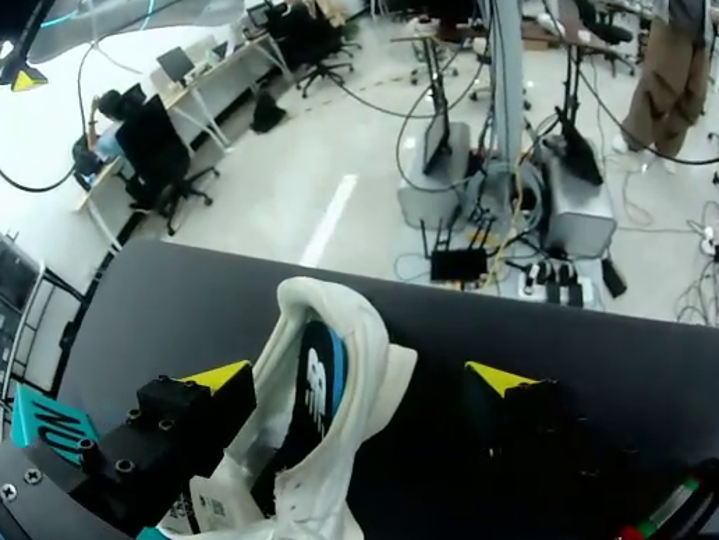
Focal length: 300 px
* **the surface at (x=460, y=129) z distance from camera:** 1.06m.
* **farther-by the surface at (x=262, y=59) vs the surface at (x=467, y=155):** 1.99m.
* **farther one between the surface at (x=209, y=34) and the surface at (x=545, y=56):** The surface at (x=209, y=34).
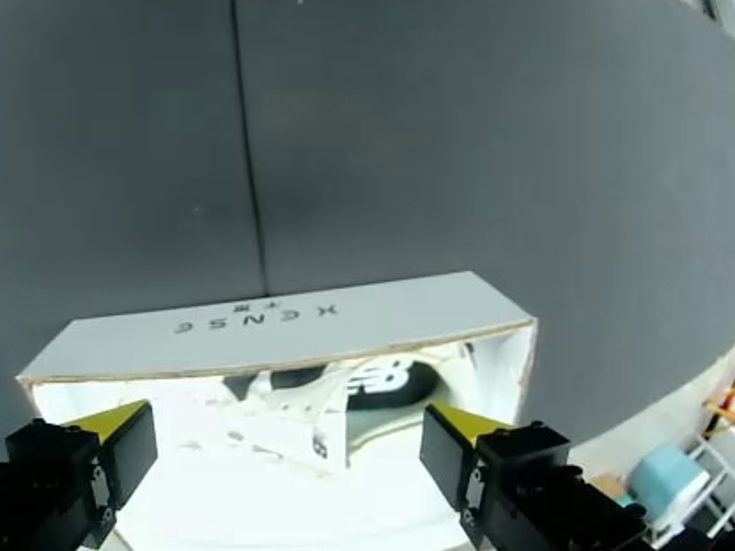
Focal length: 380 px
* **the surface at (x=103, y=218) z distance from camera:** 0.25m.
